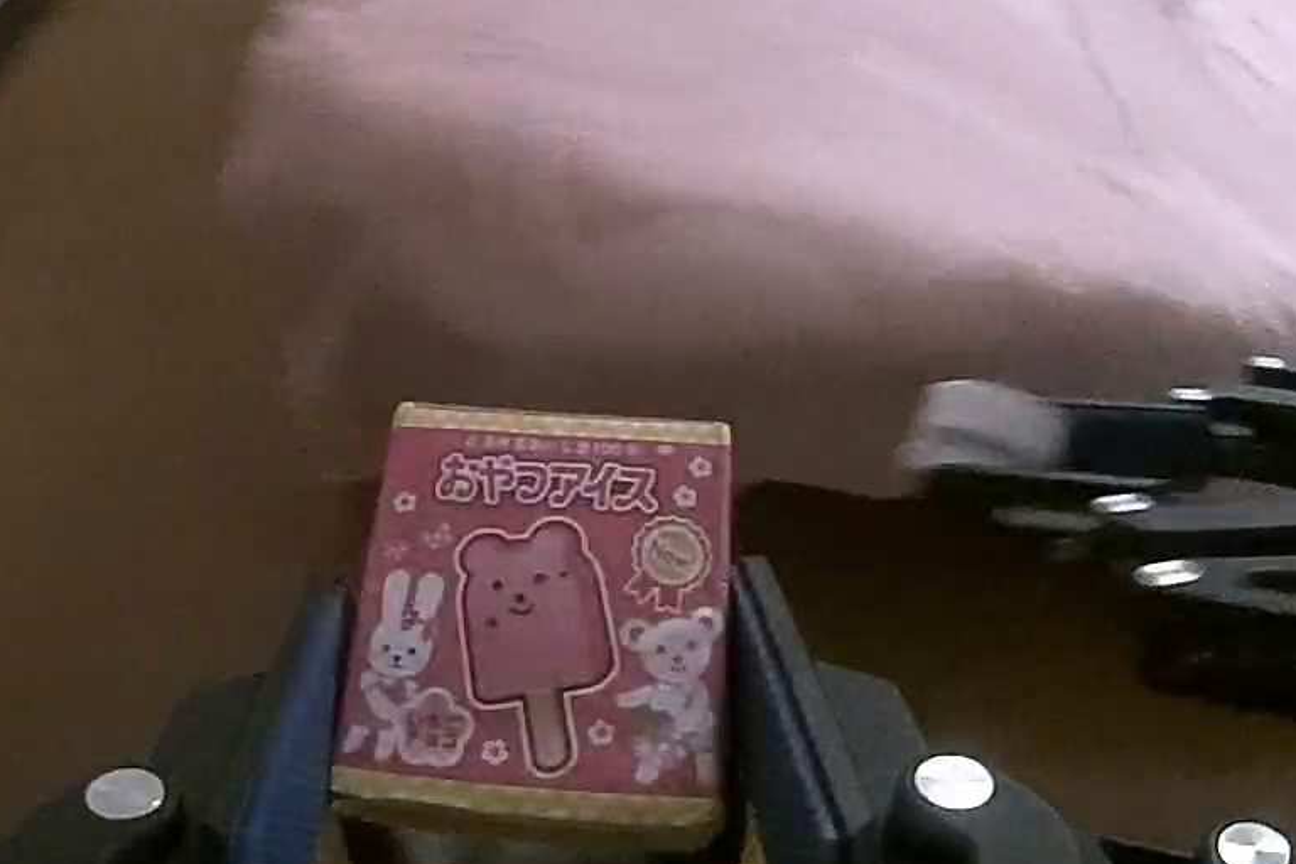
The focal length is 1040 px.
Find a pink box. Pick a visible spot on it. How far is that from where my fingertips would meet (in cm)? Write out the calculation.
Where the fingertips would meet: at (525, 609), depth ≈ 13.1 cm
Pink box: at (537, 669), depth ≈ 10.6 cm
Ahead = object depth − fingertip depth = 10.6 − 13.1 = -2.5 cm
Right of the fingertips ≈ 0.1 cm
Down from the fingertips ≈ 0.0 cm
Straight-line distance = √(ahead² + right² + down²) = √((-2.5)² + 0.1² + 0.0²) = 2.5 cm
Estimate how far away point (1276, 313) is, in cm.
55.8
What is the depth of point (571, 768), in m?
0.100
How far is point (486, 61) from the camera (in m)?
0.582
